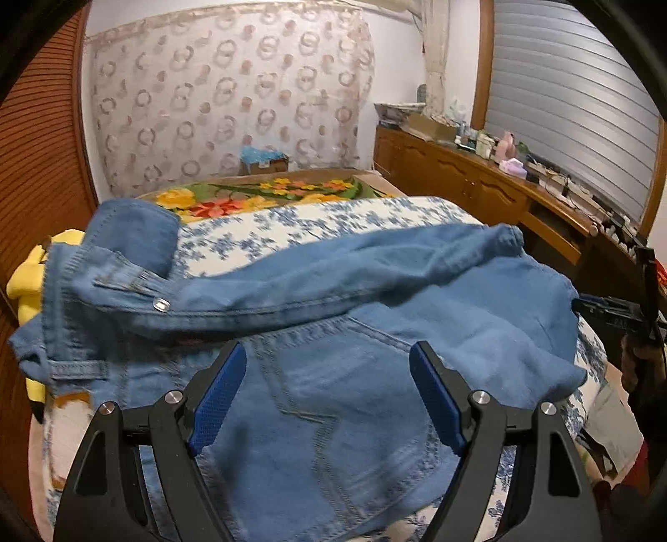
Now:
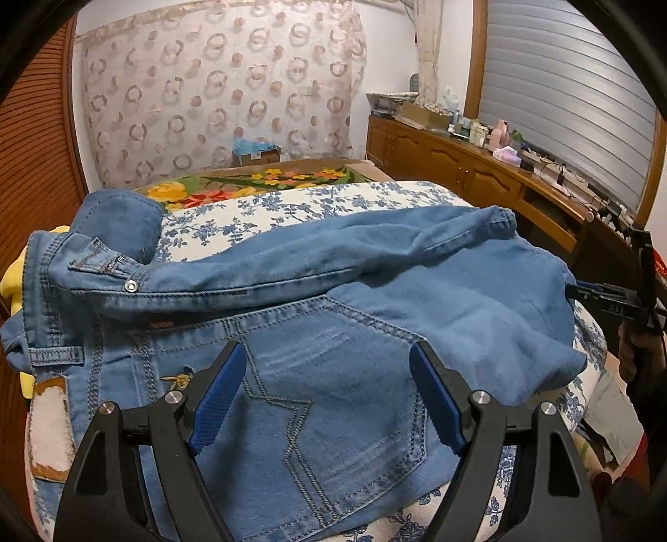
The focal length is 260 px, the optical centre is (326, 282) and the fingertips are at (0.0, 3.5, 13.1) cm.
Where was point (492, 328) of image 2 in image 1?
[500, 345]
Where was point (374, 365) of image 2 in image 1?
[395, 382]
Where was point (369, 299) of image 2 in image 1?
[389, 320]
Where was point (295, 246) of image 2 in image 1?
[320, 268]
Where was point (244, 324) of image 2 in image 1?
[272, 343]
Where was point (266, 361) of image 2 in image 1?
[295, 378]
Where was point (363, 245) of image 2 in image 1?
[382, 267]
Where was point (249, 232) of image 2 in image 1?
[267, 248]
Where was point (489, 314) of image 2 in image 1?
[498, 334]
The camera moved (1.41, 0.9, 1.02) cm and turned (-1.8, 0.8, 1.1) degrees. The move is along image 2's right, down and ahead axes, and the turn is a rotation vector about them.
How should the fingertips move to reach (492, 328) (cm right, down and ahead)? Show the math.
Match in image 1: (500, 345)
Lens distortion: too large to triangulate
Depth by eye ~ 15.2 cm
Right of the camera ~ 11.5 cm
Down from the camera ~ 3.2 cm
Offset = (right, down, depth) - fingertips = (11.5, 3.2, 15.2) - (0.0, 3.5, 13.1) = (11.5, -0.3, 2.1) cm
Would closing now pinch that exact spot? no
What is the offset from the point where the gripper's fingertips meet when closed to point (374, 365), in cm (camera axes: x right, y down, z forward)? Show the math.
Match in image 1: (395, 382)
Lens distortion: too large to triangulate
Depth by eye ~ 13.7 cm
Right of the camera ~ 2.6 cm
Down from the camera ~ 4.6 cm
Offset = (right, down, depth) - fingertips = (2.6, 4.6, 13.7) - (0.0, 3.5, 13.1) = (2.6, 1.1, 0.6) cm
Would closing now pinch that exact spot? maybe
